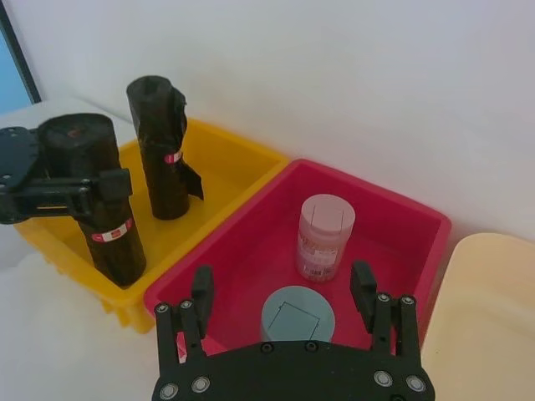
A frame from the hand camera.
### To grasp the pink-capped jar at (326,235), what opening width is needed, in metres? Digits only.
0.05

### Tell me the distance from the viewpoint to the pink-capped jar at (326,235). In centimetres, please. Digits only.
29

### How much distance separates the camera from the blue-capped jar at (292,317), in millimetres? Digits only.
219

